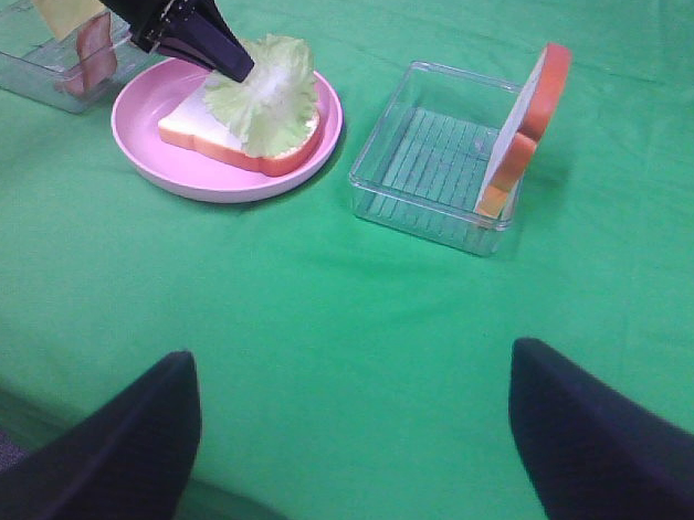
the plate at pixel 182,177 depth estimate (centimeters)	48.3
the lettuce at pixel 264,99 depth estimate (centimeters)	46.8
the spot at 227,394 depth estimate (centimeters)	36.6
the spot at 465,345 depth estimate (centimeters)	39.9
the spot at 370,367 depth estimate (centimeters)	38.3
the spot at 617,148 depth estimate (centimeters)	55.0
